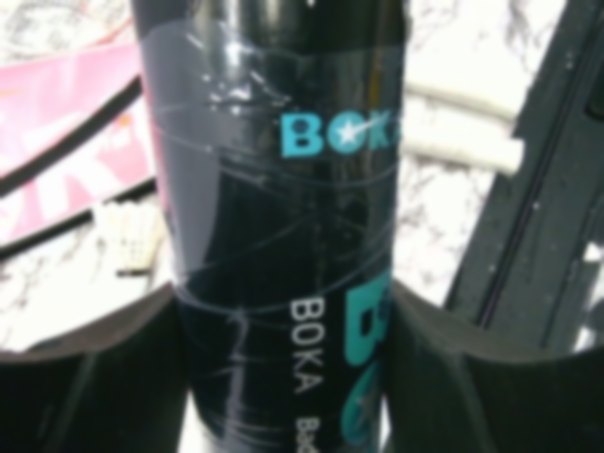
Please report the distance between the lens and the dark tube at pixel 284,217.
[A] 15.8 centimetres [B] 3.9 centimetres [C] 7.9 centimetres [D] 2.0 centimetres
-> C
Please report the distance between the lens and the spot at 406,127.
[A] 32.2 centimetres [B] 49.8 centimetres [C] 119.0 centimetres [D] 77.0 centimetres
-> A
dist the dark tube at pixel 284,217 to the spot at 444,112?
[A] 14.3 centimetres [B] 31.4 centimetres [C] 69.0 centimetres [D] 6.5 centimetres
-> B
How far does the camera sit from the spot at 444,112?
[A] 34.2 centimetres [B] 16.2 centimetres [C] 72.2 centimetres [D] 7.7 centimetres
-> A
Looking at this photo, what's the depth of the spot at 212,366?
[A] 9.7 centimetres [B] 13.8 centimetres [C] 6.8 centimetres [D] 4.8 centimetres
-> A
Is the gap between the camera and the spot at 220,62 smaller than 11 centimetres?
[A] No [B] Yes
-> B
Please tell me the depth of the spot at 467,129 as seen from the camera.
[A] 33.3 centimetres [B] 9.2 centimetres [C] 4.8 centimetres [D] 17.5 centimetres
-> A
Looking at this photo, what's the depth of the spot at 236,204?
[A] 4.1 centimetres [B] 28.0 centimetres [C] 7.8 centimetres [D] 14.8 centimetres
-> C
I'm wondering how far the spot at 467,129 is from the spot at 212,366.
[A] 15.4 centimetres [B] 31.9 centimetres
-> B
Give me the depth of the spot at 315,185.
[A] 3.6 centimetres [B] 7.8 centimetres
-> B
